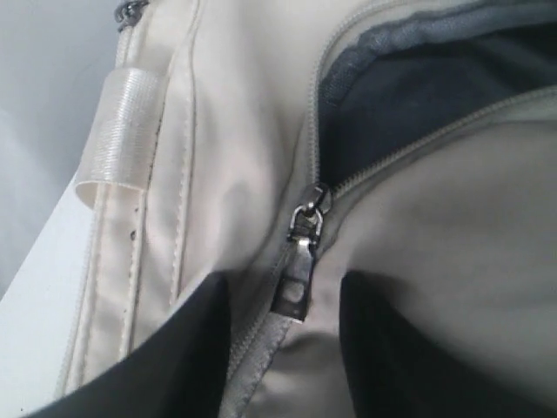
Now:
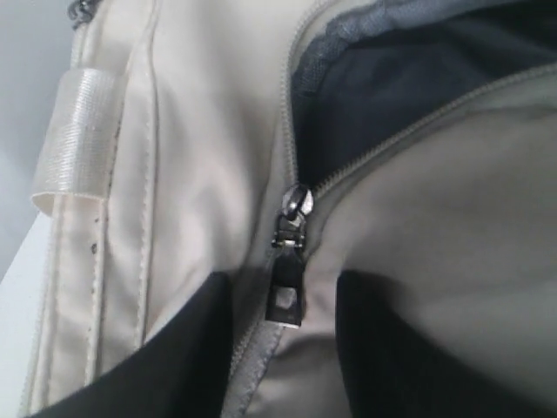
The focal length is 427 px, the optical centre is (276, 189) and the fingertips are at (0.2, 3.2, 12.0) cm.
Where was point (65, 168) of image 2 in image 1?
[110, 159]
